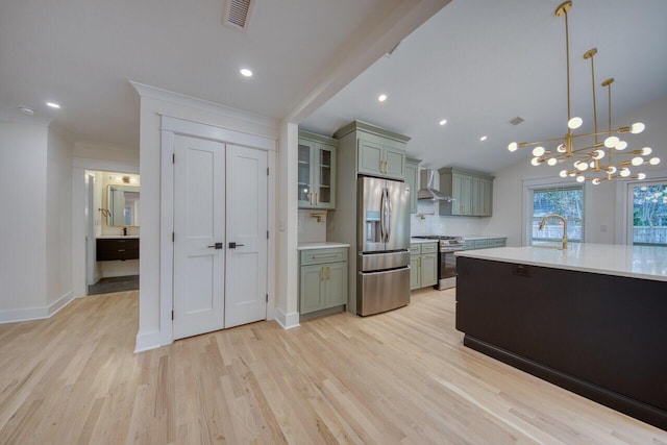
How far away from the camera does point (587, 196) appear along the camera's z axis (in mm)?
4660

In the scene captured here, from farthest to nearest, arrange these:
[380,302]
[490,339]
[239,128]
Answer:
[380,302] > [239,128] > [490,339]

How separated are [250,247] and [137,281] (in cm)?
344

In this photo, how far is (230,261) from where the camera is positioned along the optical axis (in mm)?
2656

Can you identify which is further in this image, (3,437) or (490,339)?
(490,339)

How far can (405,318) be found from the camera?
3061 millimetres

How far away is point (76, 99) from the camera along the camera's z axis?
2.39 metres

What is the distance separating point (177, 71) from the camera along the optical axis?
6.46 feet

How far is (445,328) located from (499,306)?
0.78 metres

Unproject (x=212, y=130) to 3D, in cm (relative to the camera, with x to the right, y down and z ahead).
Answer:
(-129, -97, 251)

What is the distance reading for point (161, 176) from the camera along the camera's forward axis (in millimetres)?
2260

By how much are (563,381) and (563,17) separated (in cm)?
320

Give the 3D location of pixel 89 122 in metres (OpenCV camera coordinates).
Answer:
(-3.01, -1.23, 2.91)

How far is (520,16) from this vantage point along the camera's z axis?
215 centimetres

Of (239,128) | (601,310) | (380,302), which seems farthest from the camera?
(380,302)

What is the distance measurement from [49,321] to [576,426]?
5.05 m

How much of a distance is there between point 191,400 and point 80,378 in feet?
3.24

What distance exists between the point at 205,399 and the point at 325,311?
5.61 feet

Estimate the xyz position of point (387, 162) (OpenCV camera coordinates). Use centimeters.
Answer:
(76, -85, 334)

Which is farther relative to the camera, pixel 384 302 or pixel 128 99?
pixel 384 302

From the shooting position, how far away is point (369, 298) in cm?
307

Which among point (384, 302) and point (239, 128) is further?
point (384, 302)

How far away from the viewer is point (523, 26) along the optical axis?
2.26 m
